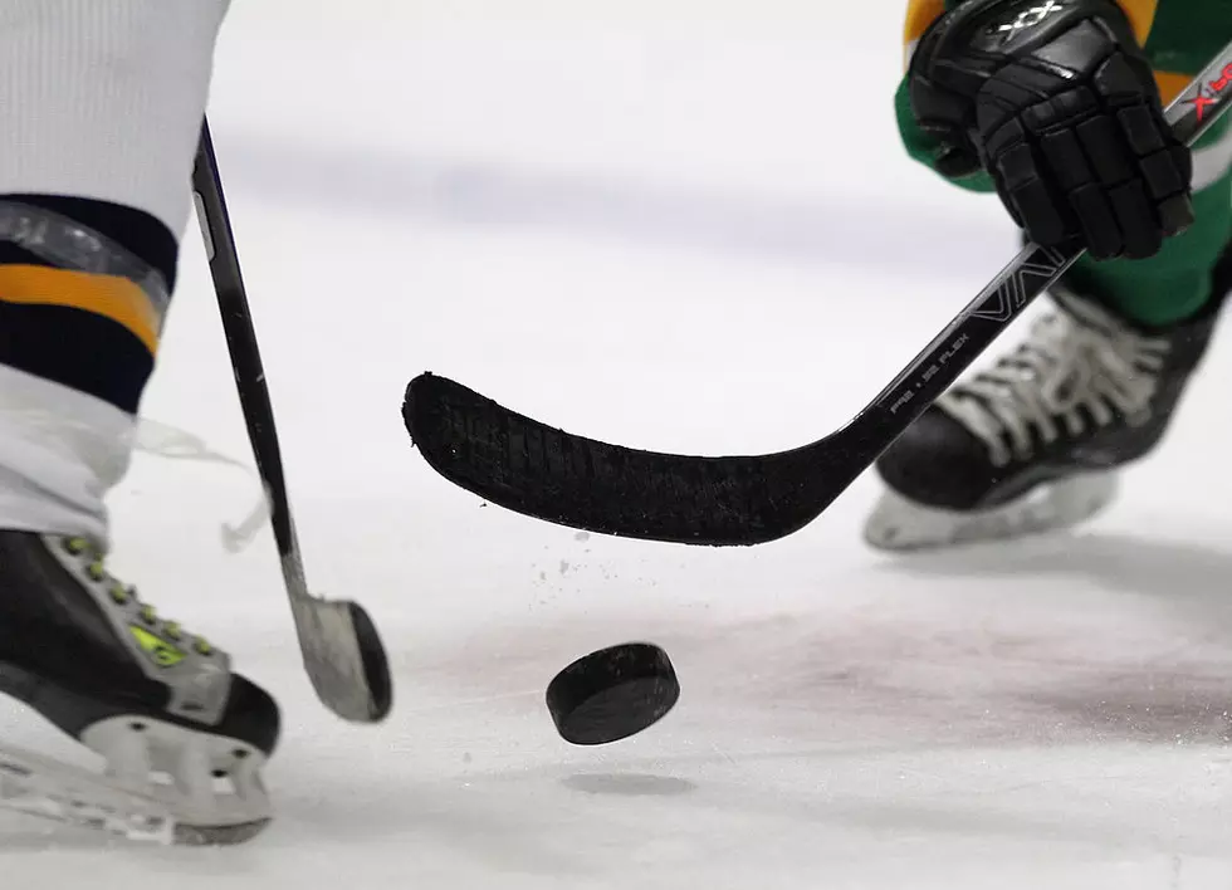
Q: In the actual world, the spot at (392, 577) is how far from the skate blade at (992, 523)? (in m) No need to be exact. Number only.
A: 0.51
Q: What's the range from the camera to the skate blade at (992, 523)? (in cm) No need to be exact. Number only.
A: 168
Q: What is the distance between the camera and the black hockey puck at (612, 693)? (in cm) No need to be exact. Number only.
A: 116
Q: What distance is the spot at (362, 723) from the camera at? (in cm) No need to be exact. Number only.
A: 121
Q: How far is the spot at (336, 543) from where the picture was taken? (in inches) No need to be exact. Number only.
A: 60
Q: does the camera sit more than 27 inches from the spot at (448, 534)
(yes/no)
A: Yes.
